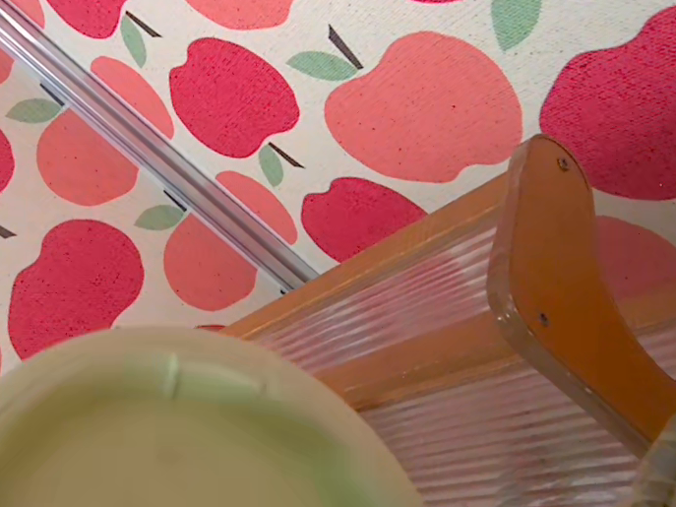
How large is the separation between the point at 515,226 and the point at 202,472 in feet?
0.745

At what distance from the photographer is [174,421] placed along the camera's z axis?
0.317ft

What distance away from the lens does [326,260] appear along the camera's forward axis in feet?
2.790

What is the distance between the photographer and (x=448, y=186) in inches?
25.60

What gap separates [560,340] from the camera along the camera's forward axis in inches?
11.32

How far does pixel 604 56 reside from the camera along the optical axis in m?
0.485

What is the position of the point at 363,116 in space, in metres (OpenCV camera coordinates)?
(0.018, -0.118, 0.624)

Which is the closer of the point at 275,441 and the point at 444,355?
the point at 275,441

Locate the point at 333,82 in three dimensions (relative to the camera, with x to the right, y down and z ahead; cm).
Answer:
(-0.9, -14.5, 60.8)

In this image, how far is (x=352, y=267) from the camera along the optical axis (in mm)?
428

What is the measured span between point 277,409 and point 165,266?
29.52 inches

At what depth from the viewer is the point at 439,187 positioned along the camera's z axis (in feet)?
2.149

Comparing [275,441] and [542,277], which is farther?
[542,277]

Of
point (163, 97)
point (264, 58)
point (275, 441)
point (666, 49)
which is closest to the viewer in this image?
point (275, 441)

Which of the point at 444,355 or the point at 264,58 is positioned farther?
the point at 264,58

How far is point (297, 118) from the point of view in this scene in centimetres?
66.5

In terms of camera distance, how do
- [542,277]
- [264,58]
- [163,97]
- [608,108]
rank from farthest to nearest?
[163,97]
[264,58]
[608,108]
[542,277]

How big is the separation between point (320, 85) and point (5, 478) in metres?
0.561

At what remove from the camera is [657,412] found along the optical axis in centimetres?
31.0

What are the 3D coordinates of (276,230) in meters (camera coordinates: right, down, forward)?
(-0.083, -0.028, 0.850)

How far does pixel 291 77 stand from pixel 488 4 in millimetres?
199

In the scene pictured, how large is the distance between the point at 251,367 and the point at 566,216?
0.255 meters
